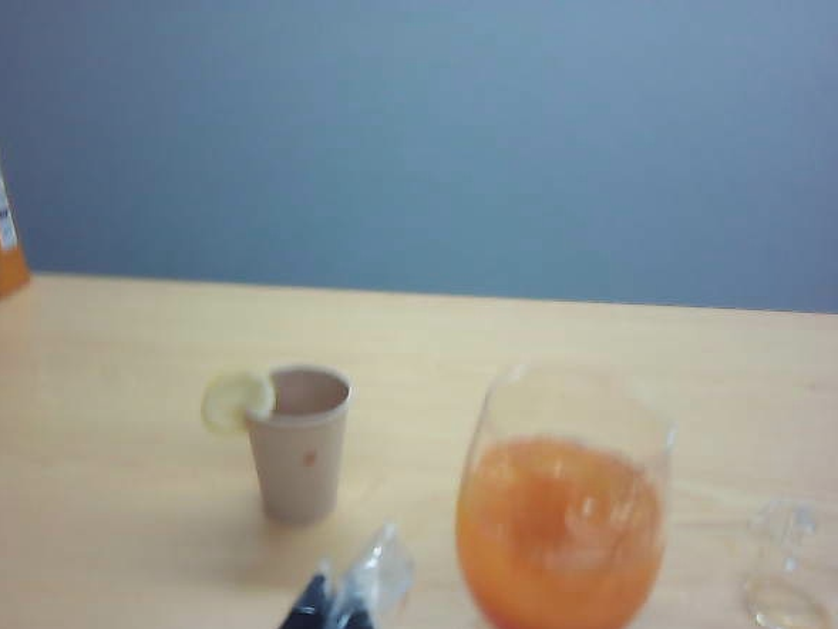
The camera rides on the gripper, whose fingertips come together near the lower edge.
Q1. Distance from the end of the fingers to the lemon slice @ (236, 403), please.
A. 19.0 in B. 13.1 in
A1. B.

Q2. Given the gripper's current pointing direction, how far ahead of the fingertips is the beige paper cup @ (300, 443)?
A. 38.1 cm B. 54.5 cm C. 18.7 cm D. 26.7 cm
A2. D.

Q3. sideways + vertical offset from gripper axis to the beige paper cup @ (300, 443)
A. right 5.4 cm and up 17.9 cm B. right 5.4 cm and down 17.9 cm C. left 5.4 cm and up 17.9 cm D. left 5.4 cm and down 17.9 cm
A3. D.

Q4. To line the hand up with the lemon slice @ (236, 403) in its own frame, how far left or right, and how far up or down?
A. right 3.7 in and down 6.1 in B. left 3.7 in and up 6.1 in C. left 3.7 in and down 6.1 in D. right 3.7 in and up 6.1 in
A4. C.

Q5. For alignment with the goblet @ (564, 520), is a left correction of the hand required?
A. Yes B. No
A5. B.

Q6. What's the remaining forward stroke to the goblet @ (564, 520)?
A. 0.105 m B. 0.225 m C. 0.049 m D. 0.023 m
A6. A.

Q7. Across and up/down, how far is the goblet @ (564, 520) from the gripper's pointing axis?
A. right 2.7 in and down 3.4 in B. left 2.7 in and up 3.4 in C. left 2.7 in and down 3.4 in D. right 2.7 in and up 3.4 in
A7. A.

